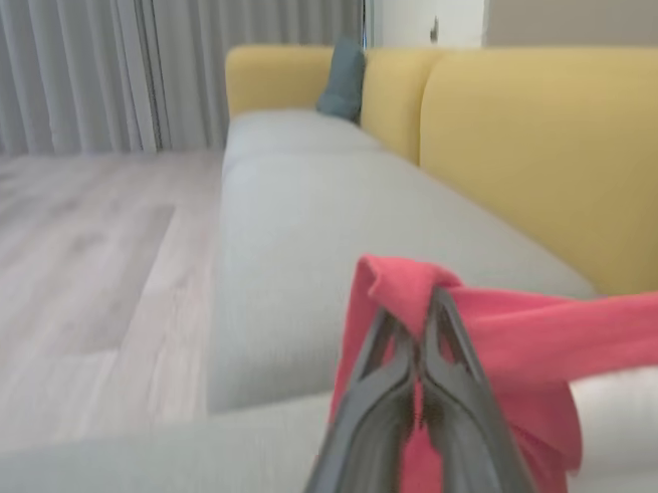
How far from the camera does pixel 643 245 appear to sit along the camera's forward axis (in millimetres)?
649

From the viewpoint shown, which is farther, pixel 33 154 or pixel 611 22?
pixel 33 154

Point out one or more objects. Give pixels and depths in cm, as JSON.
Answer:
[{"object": "seat", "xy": [294, 258], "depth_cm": 77.7}, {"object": "yellow backrest", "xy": [636, 158], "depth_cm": 65.7}]

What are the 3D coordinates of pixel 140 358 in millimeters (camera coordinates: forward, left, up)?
(1208, 429, -261)

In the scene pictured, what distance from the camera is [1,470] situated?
407 mm

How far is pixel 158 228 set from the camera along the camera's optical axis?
2082 millimetres

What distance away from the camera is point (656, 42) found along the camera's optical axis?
968 millimetres

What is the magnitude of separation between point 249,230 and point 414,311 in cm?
86.9

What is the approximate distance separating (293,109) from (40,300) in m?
1.65

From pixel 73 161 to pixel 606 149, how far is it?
10.985 feet

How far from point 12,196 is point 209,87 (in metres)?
1.48

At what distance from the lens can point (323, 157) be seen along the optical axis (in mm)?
1498

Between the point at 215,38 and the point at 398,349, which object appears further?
the point at 215,38

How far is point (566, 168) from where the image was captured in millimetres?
826

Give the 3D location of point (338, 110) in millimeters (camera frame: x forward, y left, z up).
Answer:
(2413, -49, 655)

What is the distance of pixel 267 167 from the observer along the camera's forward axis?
139.6 centimetres

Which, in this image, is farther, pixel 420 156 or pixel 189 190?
pixel 189 190

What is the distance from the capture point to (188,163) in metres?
3.22
